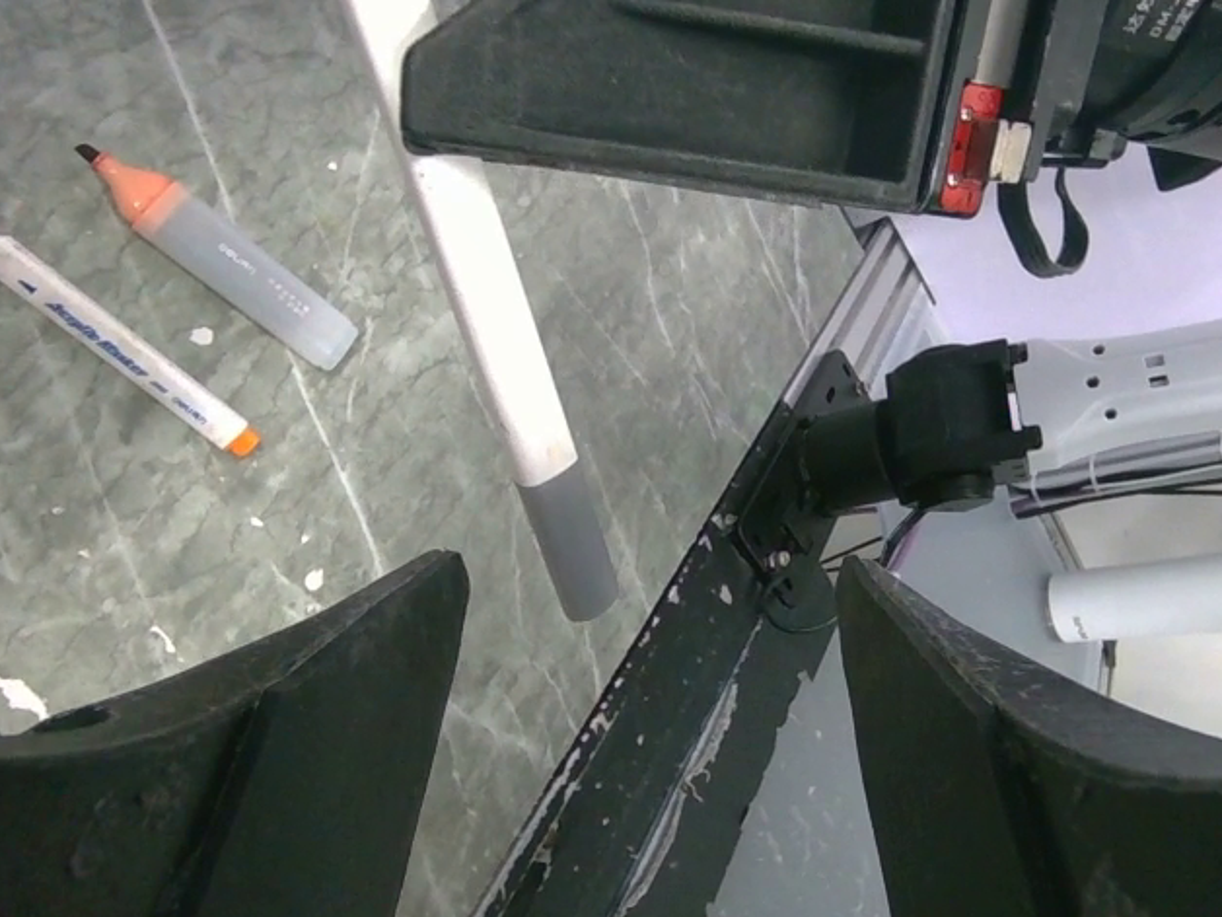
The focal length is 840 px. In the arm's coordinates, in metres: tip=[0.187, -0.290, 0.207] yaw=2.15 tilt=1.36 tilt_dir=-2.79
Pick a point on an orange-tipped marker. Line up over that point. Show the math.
Orange-tipped marker: at (6, 257)
Where the gripper would land: (597, 583)
Error right in the picture ≈ -0.093 m
Error up in the picture ≈ 0.111 m
Picture right, in the arm's axes = (cos(yaw), sin(yaw)) = (cos(2.15), sin(2.15)) = (-0.547, 0.837)
Picture up, in the arm's axes = (-sin(yaw), cos(yaw)) = (-0.837, -0.547)
Move = error right × picture right + error up × picture up = -0.093 × (-0.547, 0.837) + 0.111 × (-0.837, -0.547) = (-0.042, -0.139) m
Goal = tip + move = (0.187, -0.290) + (-0.042, -0.139) = (0.145, -0.429) m
Distance to move = √((-0.042)² + (-0.139)²) = 0.145 m
Lined up to begin with (within 0.02 m)? 0.145 ≥ 0.02, so no
